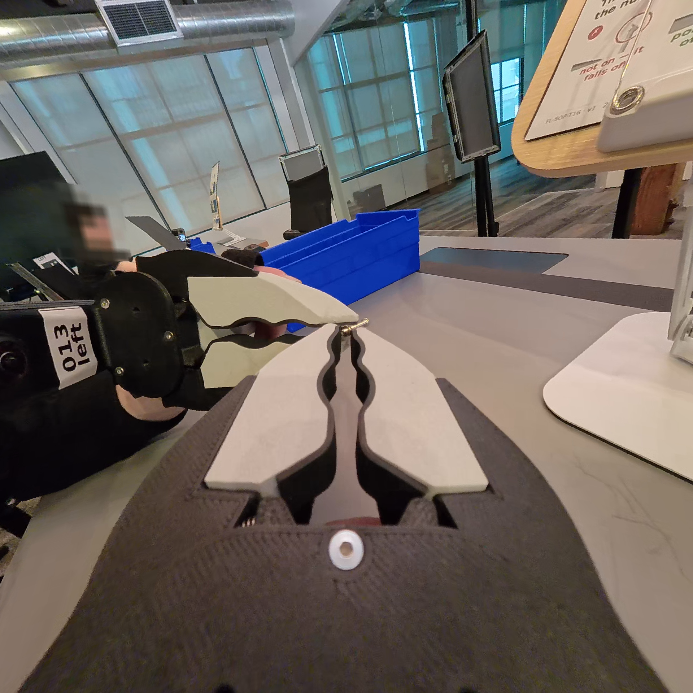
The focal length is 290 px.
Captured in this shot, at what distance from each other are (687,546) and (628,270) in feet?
1.062

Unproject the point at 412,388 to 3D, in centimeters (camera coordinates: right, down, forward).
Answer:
(2.1, 1.3, 9.1)

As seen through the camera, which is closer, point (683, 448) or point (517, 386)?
point (683, 448)

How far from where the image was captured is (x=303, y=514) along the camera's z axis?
0.658 feet

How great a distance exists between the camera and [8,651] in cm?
18.1

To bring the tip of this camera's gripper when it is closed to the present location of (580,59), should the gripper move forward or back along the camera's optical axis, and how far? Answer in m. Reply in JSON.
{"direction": "forward", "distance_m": 0.027}

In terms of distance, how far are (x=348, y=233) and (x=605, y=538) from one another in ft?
2.027

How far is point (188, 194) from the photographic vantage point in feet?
14.251

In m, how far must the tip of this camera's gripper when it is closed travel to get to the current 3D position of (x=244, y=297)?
0.057

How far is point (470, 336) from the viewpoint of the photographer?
320 mm

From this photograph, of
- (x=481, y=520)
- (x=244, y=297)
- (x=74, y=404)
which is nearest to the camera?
(x=481, y=520)

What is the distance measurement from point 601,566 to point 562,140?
228 mm

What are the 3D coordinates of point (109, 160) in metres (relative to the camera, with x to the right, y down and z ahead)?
(-3.088, -2.416, 3.783)

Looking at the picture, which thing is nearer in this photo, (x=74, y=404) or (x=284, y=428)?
(x=284, y=428)

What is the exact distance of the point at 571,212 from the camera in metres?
2.822

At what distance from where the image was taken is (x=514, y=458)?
7.0 centimetres

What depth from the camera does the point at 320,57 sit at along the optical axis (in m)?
4.399

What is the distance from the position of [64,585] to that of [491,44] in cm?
692.5

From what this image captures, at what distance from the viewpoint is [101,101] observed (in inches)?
140.50

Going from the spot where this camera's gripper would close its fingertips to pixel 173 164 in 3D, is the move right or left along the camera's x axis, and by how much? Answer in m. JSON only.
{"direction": "left", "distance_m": 2.465}

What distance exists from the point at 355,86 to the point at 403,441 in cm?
635.8

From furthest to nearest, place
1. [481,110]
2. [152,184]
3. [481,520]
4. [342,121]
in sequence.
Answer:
1. [342,121]
2. [152,184]
3. [481,110]
4. [481,520]

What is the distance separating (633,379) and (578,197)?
4062 millimetres

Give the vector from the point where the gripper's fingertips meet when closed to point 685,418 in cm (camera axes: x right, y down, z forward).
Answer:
(20.9, 5.3, 3.5)

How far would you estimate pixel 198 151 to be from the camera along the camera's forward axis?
13.886 ft

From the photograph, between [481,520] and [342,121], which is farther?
[342,121]

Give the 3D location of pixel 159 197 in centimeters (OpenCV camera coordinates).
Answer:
(-268.8, -213.8, 418.5)
